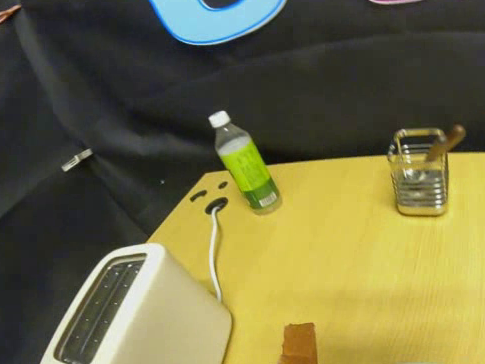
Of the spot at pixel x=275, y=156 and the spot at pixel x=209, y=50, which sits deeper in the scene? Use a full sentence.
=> Checking the spot at pixel x=275, y=156 against the spot at pixel x=209, y=50, the farther from the camera turns out to be the spot at pixel x=275, y=156.
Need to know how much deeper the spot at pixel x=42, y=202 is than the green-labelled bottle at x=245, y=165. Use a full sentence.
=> How much farther the spot at pixel x=42, y=202 is than the green-labelled bottle at x=245, y=165 from the camera: 0.289 metres.
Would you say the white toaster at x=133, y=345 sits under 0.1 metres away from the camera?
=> Nope
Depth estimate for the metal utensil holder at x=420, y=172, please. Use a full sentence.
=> From where the picture was taken, the metal utensil holder at x=420, y=172 is about 0.368 metres away.
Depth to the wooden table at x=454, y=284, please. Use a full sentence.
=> In camera coordinates, the wooden table at x=454, y=284 has a depth of 0.284 metres.
